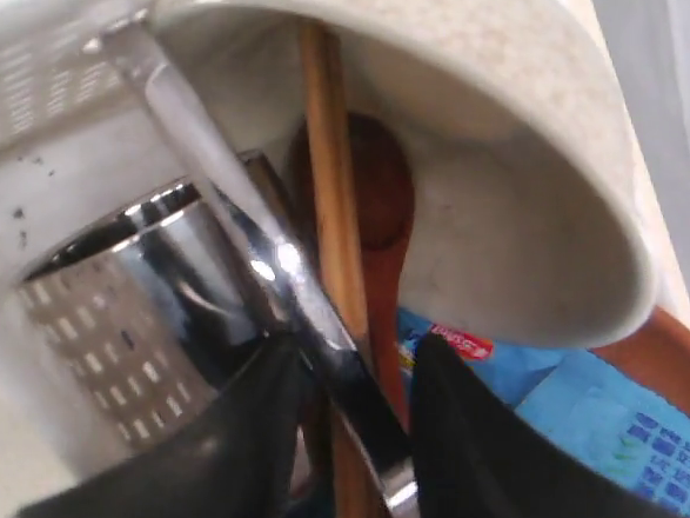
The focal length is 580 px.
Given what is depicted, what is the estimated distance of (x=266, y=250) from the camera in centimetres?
11.9

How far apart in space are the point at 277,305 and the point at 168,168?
0.083 metres

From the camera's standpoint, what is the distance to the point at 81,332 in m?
0.118

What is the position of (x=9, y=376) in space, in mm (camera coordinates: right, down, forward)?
(-92, 32, 162)

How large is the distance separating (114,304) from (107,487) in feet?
0.186

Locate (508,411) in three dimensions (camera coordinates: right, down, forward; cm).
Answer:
(2.4, 2.3, 8.8)

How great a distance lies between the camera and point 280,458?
0.101 meters

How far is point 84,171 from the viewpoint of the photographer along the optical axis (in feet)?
0.556

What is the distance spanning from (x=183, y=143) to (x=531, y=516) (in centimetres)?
8.6

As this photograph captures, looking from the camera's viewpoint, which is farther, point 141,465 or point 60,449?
point 60,449

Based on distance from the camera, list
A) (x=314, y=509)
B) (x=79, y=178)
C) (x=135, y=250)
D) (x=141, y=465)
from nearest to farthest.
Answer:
(x=141, y=465)
(x=135, y=250)
(x=314, y=509)
(x=79, y=178)

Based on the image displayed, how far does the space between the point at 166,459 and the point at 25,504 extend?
0.397 feet

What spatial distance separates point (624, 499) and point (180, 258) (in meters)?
0.086

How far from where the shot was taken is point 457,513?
0.080m

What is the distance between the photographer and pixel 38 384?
0.166 m

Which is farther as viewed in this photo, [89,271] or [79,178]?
[79,178]

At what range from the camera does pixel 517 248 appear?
0.161 metres

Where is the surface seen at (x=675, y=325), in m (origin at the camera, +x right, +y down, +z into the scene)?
(0.093, 0.019, 0.167)

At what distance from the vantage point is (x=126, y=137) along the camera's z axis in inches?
6.88

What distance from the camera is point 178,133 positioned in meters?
0.111

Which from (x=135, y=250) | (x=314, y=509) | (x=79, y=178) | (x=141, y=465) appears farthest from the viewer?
(x=79, y=178)

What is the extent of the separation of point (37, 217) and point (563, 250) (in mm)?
143
